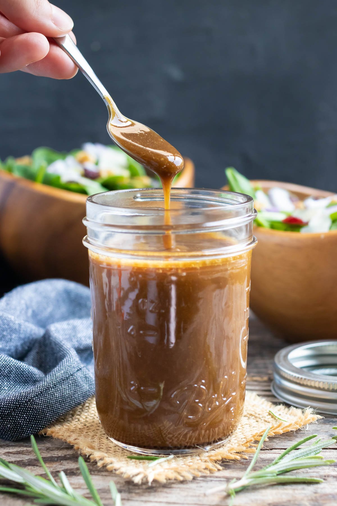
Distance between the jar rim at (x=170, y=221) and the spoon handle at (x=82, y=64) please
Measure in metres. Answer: 0.126 metres
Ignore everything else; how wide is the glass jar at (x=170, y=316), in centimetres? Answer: 7.2 centimetres
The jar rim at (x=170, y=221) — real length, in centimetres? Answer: 8.1 centimetres
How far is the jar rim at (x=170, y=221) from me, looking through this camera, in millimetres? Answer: 384 millimetres
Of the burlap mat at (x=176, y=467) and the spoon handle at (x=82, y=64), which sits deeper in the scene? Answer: the spoon handle
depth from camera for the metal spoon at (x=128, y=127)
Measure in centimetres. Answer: 43.5 centimetres
